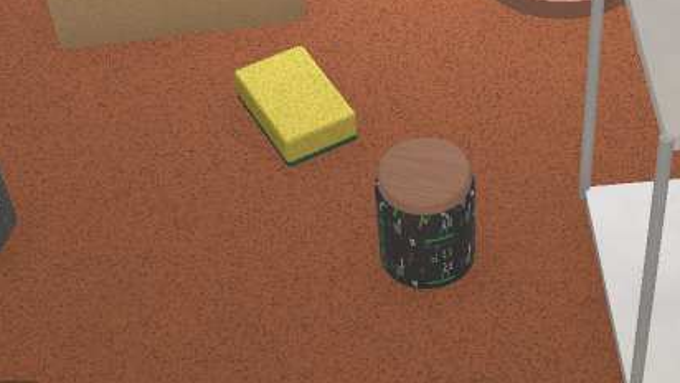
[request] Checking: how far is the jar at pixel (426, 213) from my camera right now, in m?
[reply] 1.29
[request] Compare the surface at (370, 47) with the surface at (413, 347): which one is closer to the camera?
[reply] surface at (413, 347)
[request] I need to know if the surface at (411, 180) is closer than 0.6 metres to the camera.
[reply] no
